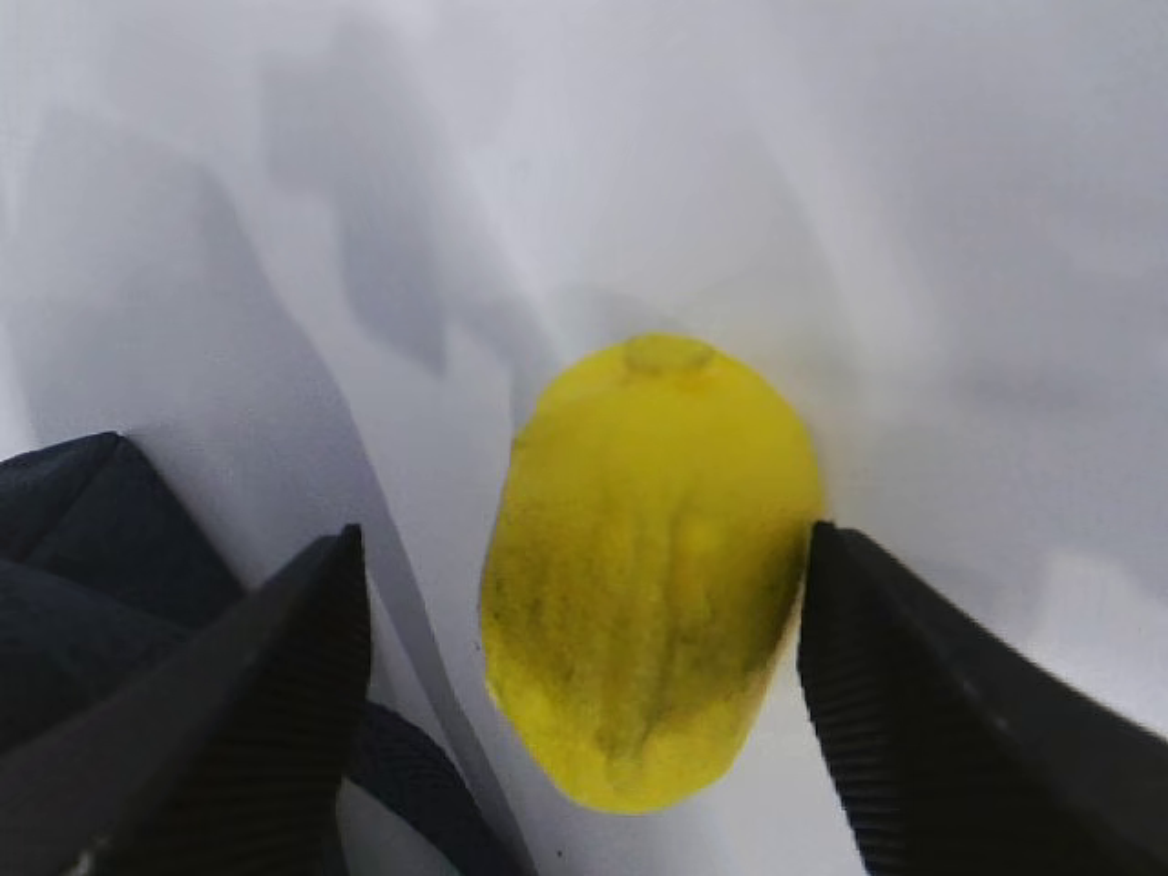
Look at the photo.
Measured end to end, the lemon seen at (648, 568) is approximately 6.5 cm.
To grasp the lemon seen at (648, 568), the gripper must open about 4.3 cm.
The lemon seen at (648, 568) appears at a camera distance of 10.7 cm.
